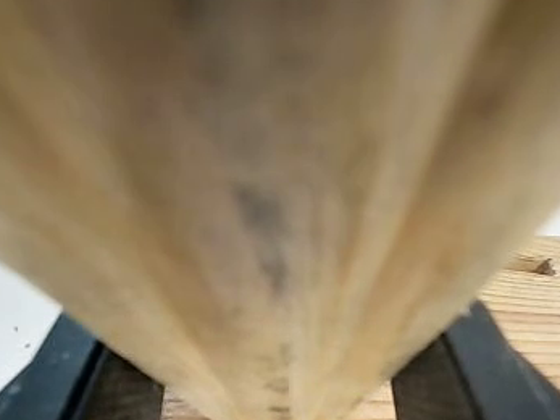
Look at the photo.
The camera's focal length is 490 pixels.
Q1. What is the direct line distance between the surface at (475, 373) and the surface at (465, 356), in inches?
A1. 0.1in.

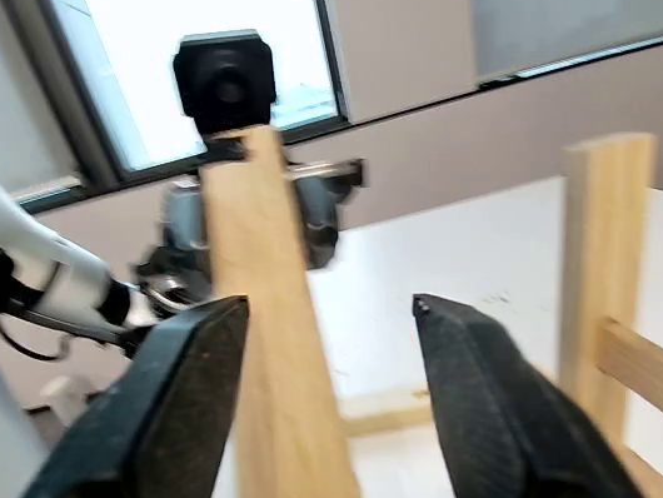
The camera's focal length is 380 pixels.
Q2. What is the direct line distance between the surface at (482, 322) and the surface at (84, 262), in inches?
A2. 14.4in.

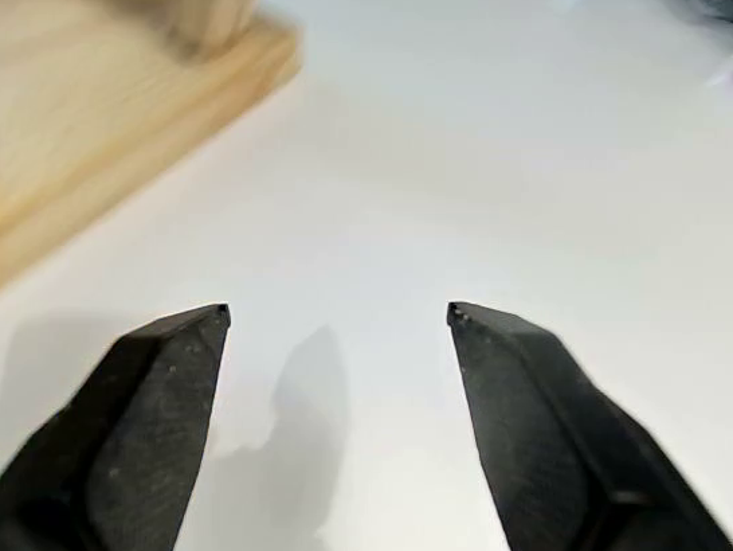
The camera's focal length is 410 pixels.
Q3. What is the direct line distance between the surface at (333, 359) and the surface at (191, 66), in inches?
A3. 5.6in.

